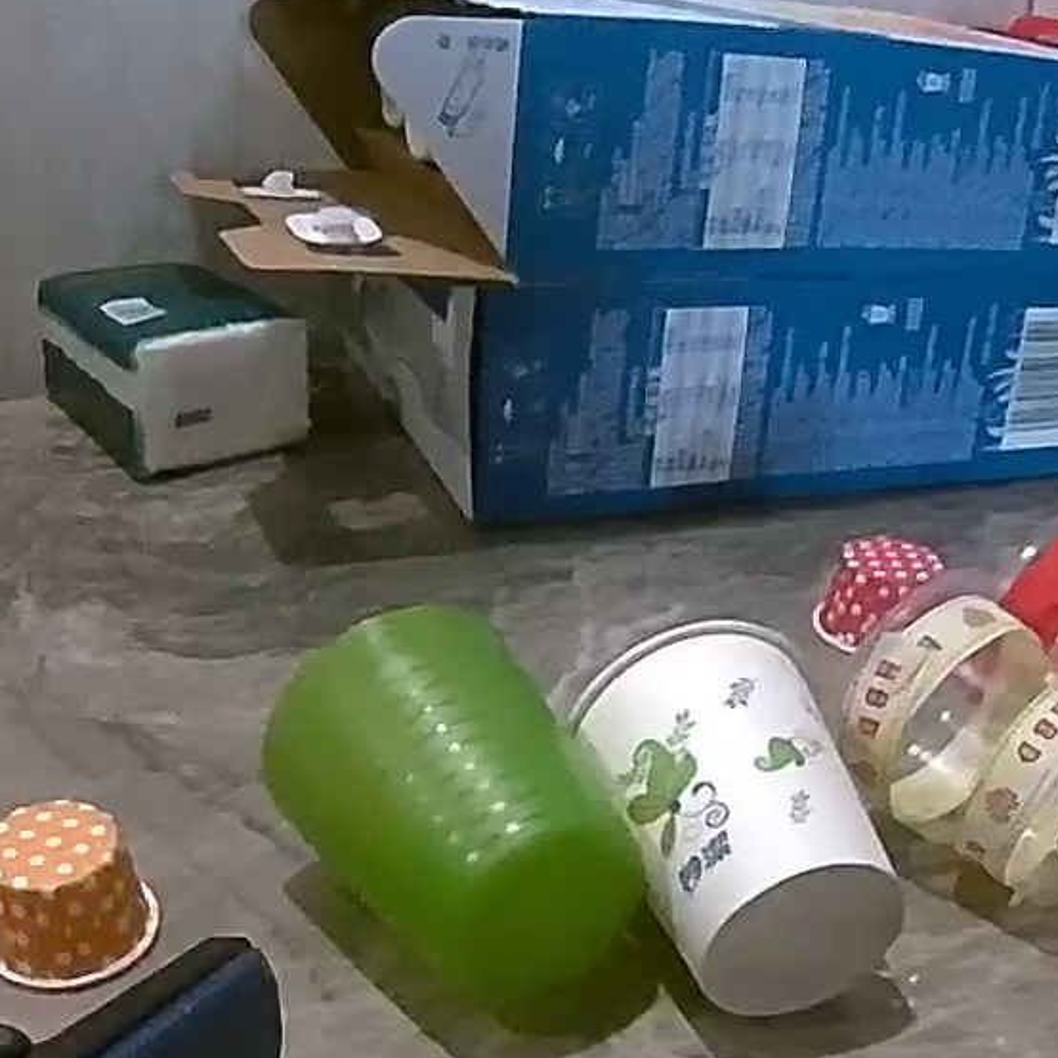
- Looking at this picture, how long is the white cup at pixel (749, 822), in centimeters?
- 9.6 centimeters
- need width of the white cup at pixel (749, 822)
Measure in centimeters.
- 5.1 centimeters
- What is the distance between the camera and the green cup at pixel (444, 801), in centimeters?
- 30.6 centimeters
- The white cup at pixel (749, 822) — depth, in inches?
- 12.3 inches
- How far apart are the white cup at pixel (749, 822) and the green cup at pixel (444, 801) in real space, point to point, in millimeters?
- 67 millimeters
